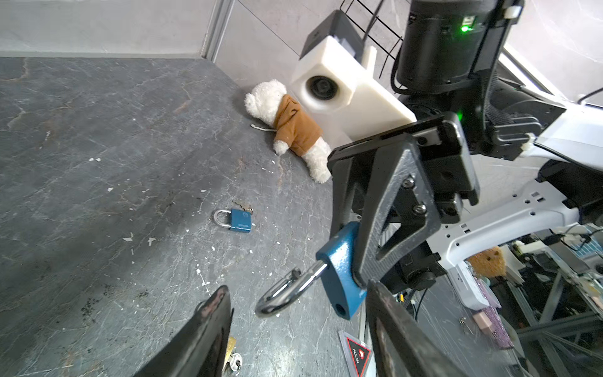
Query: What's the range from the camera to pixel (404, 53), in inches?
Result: approximately 7.4 in
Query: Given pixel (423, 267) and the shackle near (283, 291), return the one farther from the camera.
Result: pixel (423, 267)
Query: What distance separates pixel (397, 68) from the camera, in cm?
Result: approximately 21.9 cm
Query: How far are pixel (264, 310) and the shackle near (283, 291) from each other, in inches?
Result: approximately 0.4 in
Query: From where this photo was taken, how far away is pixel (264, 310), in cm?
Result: approximately 9.5 cm
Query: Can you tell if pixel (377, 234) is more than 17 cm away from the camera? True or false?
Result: false
